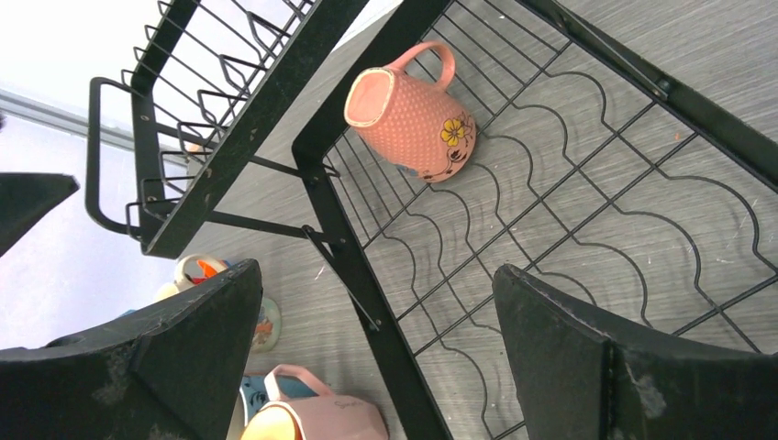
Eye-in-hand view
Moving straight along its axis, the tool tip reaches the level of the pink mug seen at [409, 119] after 7.1 in.
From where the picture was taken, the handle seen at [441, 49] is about 14.2 in away.
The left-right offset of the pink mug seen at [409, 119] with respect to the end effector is 0.9 in to the right.
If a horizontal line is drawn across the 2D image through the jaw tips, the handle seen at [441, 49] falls above it.
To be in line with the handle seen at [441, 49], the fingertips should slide 2.2 in to the right.
